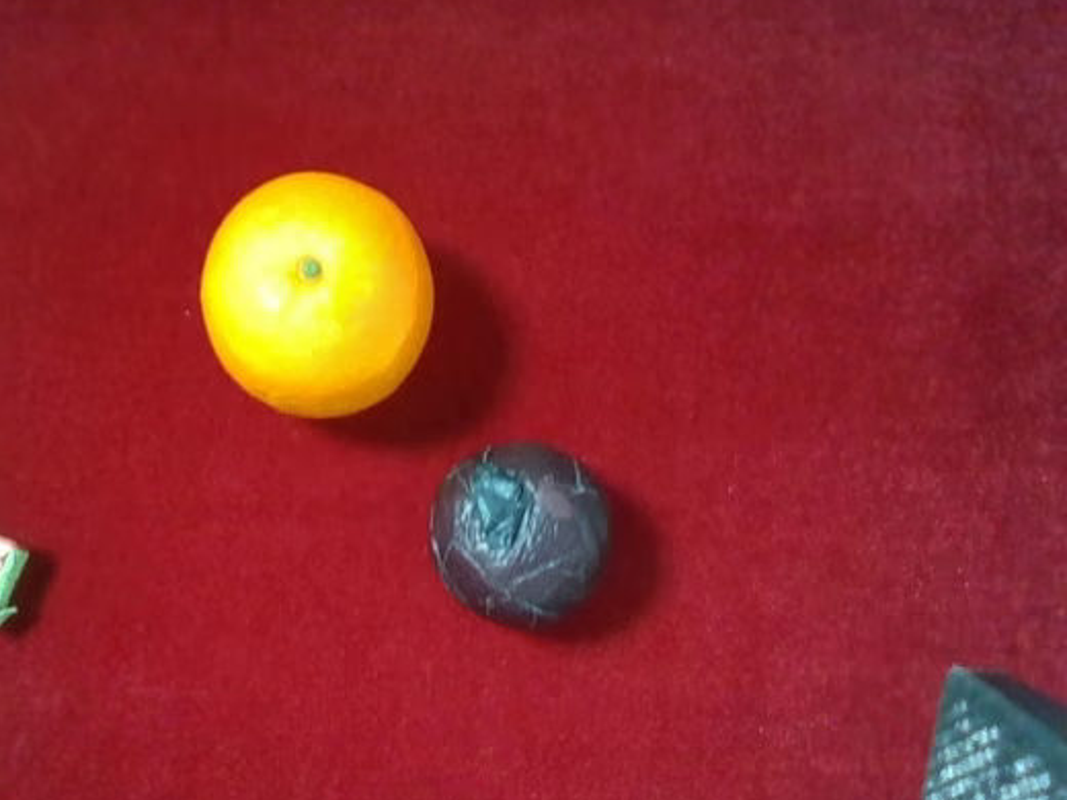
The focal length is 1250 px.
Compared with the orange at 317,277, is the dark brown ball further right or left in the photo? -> Right
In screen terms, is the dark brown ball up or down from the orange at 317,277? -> Down
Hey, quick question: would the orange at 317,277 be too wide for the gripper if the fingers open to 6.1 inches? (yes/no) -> No
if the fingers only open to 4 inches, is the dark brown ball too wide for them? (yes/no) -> No
